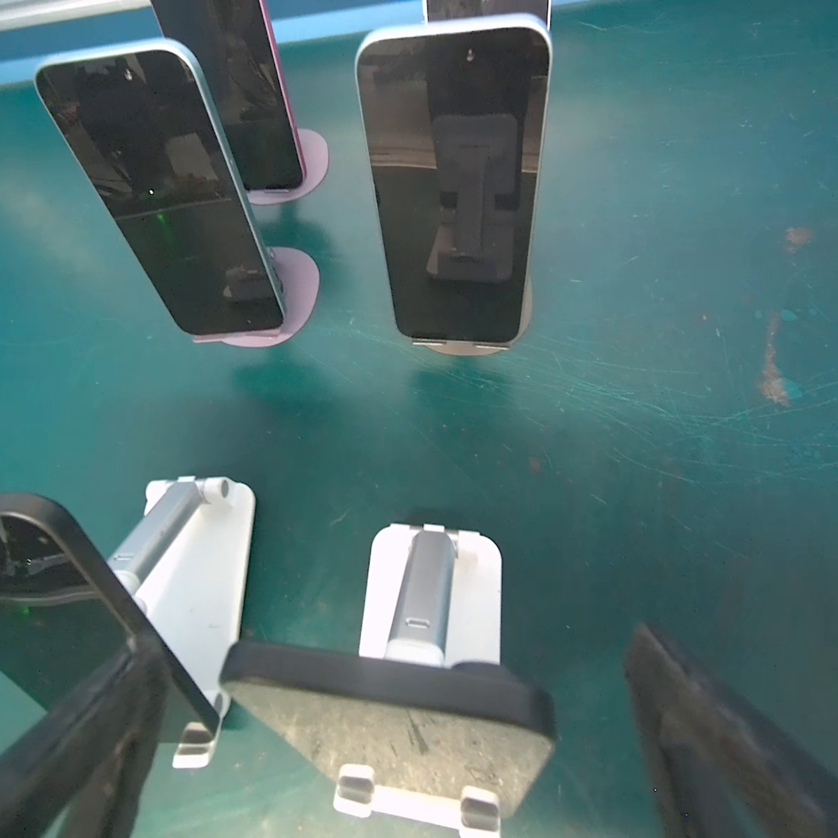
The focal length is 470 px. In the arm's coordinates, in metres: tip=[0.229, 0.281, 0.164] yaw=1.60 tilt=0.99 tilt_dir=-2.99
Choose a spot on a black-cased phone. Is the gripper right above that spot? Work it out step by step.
Black-cased phone: pixel (391, 725)
Spot straight below the gripper: (382, 654)
Error right in the image ≈ 0.000 m
Error up in the image ≈ -0.012 m
Image right, in the arm's axes = (cos(yaw), sin(yaw)) = (cos(1.60), sin(1.60)) = (-0.029, 1.000)
Image up, in the arm's axes = (-sin(yaw), cos(yaw)) = (-1.000, -0.029)
Move = error right · image right + error up · image up = 0.000 · (-0.029, 1.000) + (-0.012) · (-1.000, -0.029) = (0.012, 0.000) m
New position = tip + move = (0.229, 0.281) + (0.012, 0.000) = (0.241, 0.281) m
Length of the move = √(0.012² + 0.000²) = 0.012 m
Lined up (within 0.02 m)? 0.012 < 0.02, so yes
